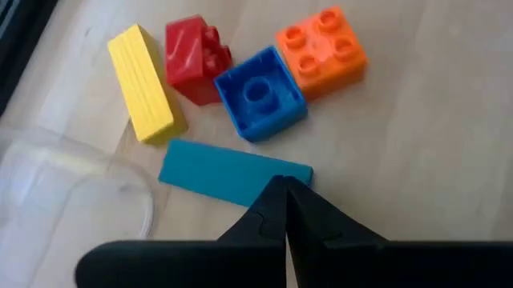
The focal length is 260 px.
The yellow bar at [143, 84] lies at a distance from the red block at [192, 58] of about 4 centimeters.
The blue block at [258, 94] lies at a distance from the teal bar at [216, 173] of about 4 centimeters.
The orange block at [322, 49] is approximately 3 centimeters in width.
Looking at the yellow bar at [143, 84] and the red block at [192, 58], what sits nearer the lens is the red block.
